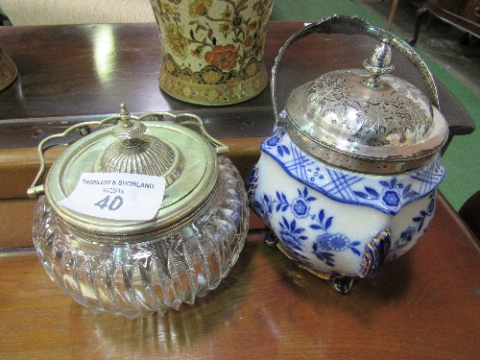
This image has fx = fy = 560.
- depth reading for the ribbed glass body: 417 mm
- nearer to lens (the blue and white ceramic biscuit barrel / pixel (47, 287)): The blue and white ceramic biscuit barrel
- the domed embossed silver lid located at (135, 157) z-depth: 422 mm
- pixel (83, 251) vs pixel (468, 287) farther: Pixel (468, 287)
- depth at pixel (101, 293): 424 mm
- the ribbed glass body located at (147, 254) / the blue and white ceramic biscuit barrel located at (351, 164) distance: 164 mm
